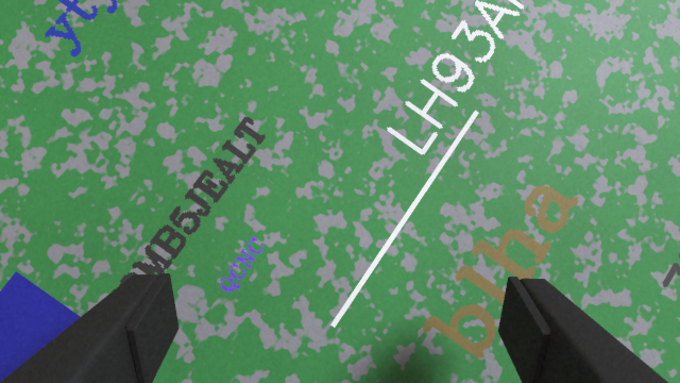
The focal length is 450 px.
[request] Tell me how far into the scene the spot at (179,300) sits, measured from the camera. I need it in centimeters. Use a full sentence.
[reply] From where the picture was taken, the spot at (179,300) is about 10.7 cm away.
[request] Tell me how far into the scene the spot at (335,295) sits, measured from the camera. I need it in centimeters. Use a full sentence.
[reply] From where the picture was taken, the spot at (335,295) is about 11.0 cm away.
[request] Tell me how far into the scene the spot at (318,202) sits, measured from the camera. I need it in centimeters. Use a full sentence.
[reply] From where the picture was taken, the spot at (318,202) is about 11.3 cm away.
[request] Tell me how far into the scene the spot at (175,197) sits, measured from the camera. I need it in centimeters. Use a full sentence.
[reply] From where the picture was taken, the spot at (175,197) is about 11.0 cm away.
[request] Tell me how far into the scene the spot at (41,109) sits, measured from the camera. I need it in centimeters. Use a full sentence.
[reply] From where the picture was taken, the spot at (41,109) is about 11.0 cm away.
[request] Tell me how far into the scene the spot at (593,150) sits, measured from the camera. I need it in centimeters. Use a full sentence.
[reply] From where the picture was taken, the spot at (593,150) is about 12.0 cm away.
